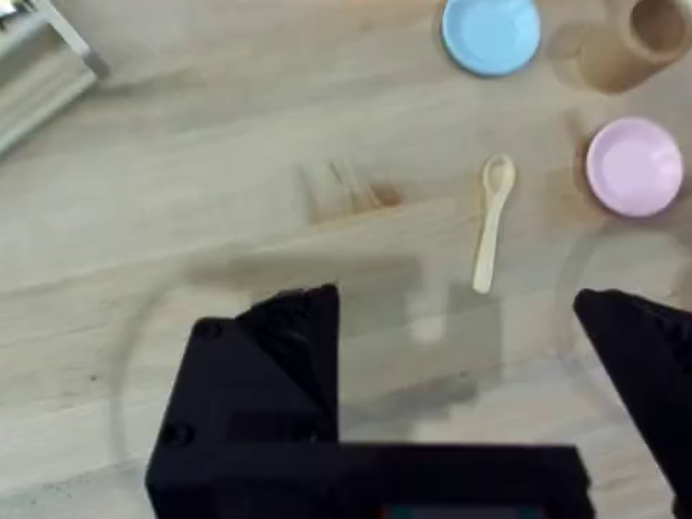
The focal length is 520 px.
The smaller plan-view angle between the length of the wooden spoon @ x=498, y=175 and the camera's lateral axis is 75 deg.
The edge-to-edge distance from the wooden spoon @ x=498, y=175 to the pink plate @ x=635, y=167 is 5.5cm.
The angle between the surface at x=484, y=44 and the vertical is 87 deg.
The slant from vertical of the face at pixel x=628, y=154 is 88 deg.
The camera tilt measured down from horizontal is 82 deg.
